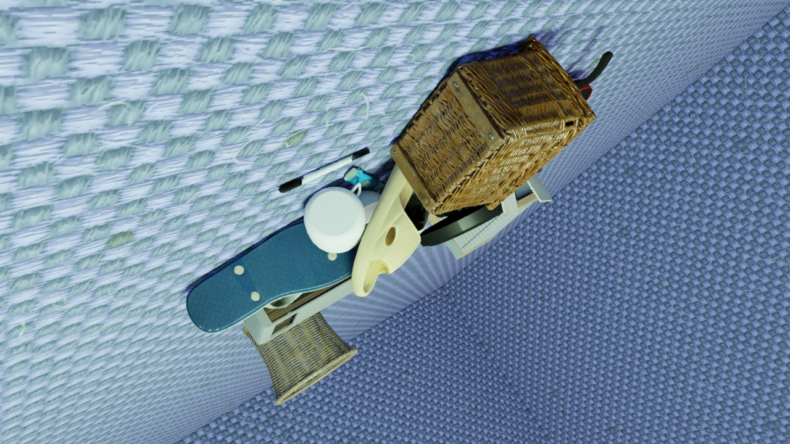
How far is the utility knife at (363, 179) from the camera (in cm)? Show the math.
Edges: (346, 171), (381, 191)
Real size across the line of sight ≈ 6.7 cm
Apparent size = sqrt((381 - 346)^2 + (191 - 171)^2) = 40 px
Focal length ≈ 570 px
Distance from the camera = focal length * real size / apparent size = 570 * 6.7 / 40 = 95.5 cm
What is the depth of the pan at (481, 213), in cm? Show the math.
Edges: (421, 235), (544, 187)
Real size across the line of sight ≈ 28.4 cm
Apparent size = sqrt((544 - 421)^2 + (235 - 187)^2) = 132 px
Distance from the camera = focal length * real size / apparent size = 570 * 28.4 / 132 = 122.6 cm
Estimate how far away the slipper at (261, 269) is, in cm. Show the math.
Edges: (188, 316), (357, 246)
Real size across the line of sight ≈ 29.5 cm
Apparent size = sqrt((357 - 188)^2 + (316 - 246)^2) = 183 px
Distance from the camera = focal length * real size / apparent size = 570 * 29.5 / 183 = 91.9 cm
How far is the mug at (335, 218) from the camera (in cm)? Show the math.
Edges: (335, 186), (335, 254)
Real size across the line of sight ≈ 10.5 cm
Apparent size = 254 - 186 = 68 px
Distance from the camera = focal length * real size / apparent size = 570 * 10.5 / 68 = 88.0 cm
